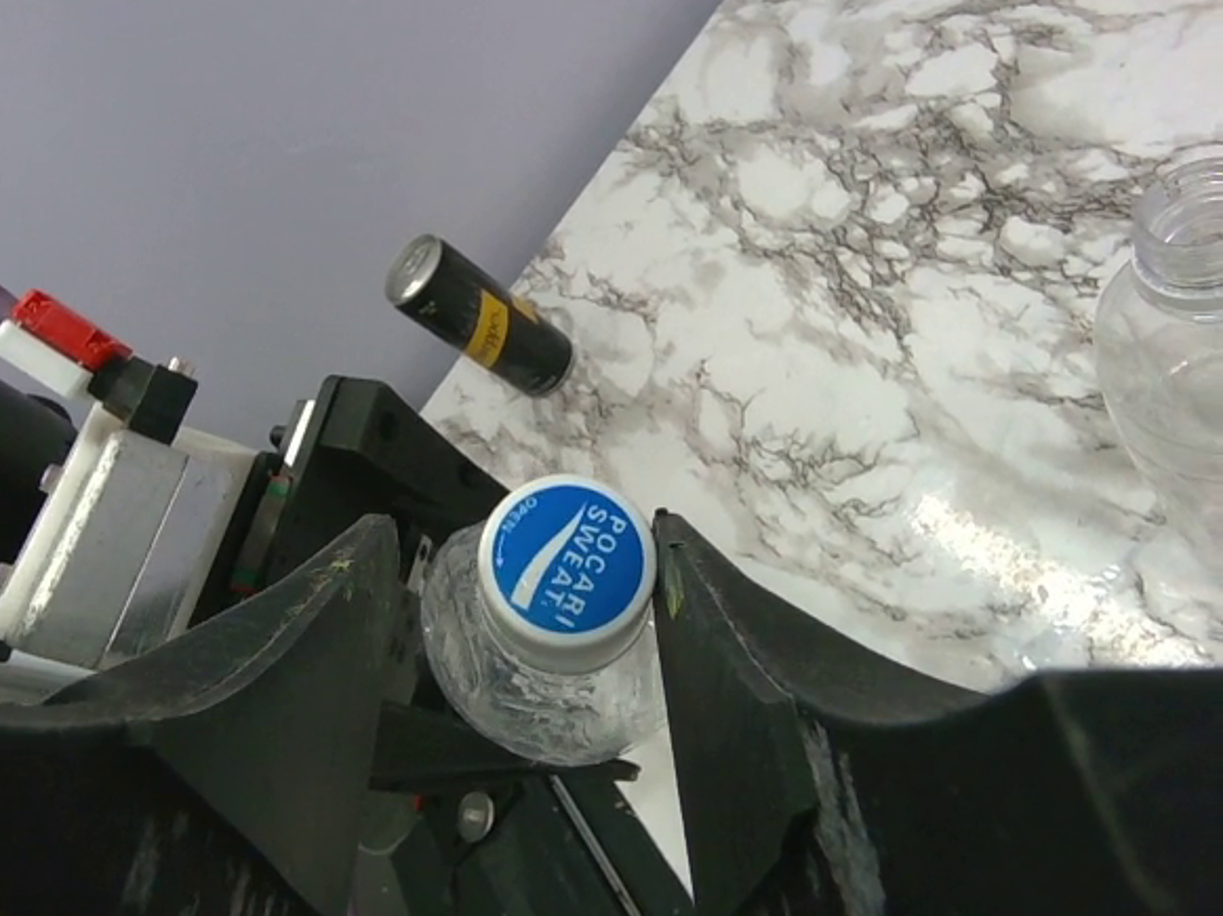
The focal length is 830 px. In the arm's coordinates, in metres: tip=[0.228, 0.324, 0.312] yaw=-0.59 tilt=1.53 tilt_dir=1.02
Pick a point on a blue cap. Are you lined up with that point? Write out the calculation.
Blue cap: at (565, 548)
Where the gripper would land if it went straight down: (1012, 807)
Gap right in the image ≈ 0.013 m (measured parallel to the ground, though from here the point appears left of the landing spot)
Gap up in the image ≈ -0.009 m (measured parallel to the ground, though from here the point appears above the landing spot)
Image right, in the arm's axes = (cos(yaw), sin(yaw)) = (cos(-0.59), sin(-0.59)) = (0.831, -0.556)
Image up, in the arm's axes = (-sin(yaw), cos(yaw)) = (0.556, 0.831)
Move = gap right · image right + gap up · image up = 0.013 · (0.831, -0.556) + (-0.009) · (0.556, 0.831) = (0.006, -0.015) m
New position = tip + move = (0.228, 0.324) + (0.006, -0.015) = (0.234, 0.309) m
Distance to move = √(0.006² + (-0.015)²) = 0.016 m
Lined up (within 0.02 m)? 0.016 < 0.02, so yes
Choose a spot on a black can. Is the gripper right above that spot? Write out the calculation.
Black can: at (438, 287)
Where the gripper would land if it went straight down: (1012, 807)
Gap right in the image ≈ -0.210 m
Gap up in the image ≈ 0.325 m
Image right, in the arm's axes = (cos(yaw), sin(yaw)) = (cos(-0.59), sin(-0.59)) = (0.831, -0.556)
Image up, in the arm's axes = (-sin(yaw), cos(yaw)) = (0.556, 0.831)
Move = gap right · image right + gap up · image up = -0.210 · (0.831, -0.556) + 0.325 · (0.556, 0.831) = (0.006, 0.387) m
New position = tip + move = (0.228, 0.324) + (0.006, 0.387) = (0.234, 0.711) m
Distance to move = √(0.006² + 0.387²) = 0.387 m
Lined up (within 0.02 m)? 0.387 ≥ 0.02, so no
